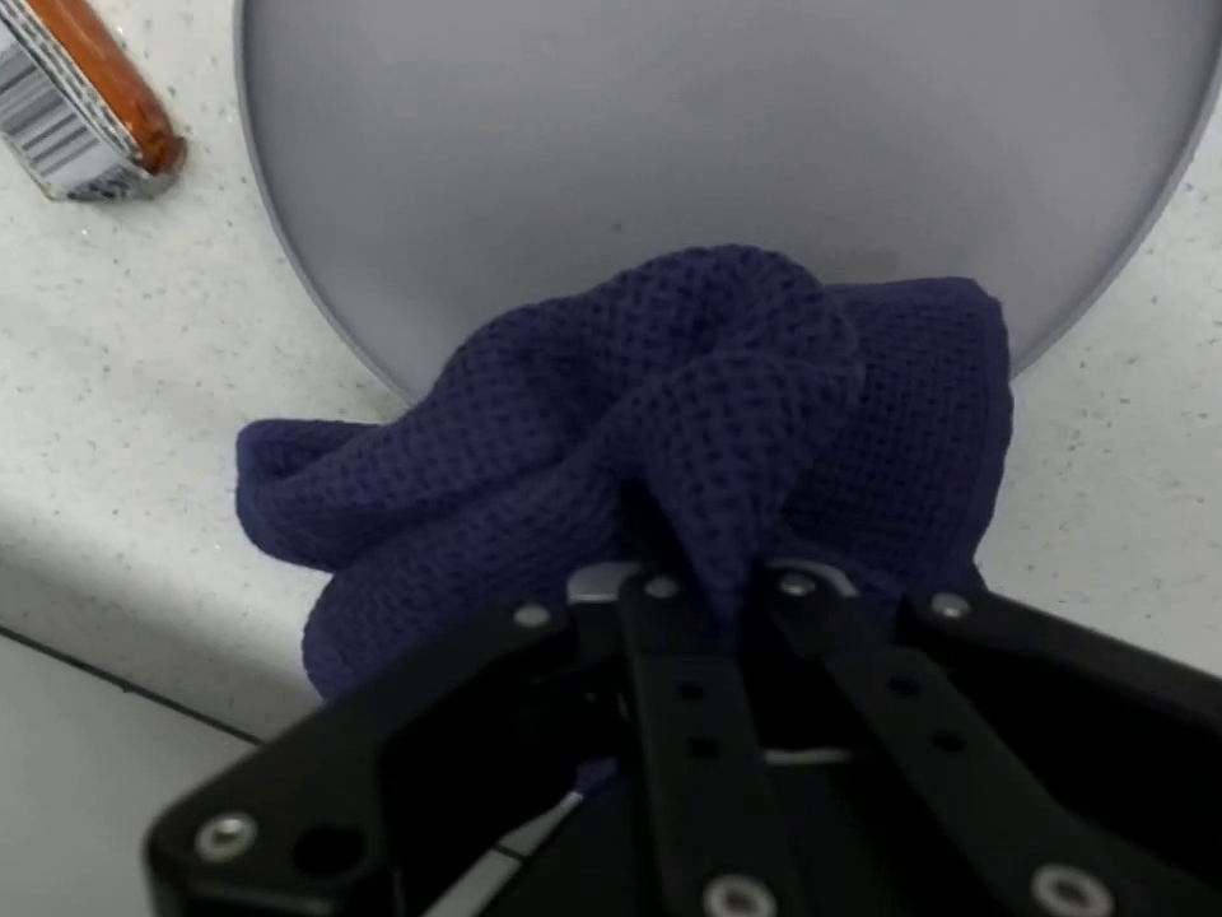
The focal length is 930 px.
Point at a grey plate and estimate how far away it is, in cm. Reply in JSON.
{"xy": [513, 144], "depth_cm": 28.0}
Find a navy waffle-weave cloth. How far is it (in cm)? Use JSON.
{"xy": [779, 396], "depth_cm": 13.4}
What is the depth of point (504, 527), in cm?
15.2
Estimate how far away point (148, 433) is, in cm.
35.8
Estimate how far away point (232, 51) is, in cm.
25.7
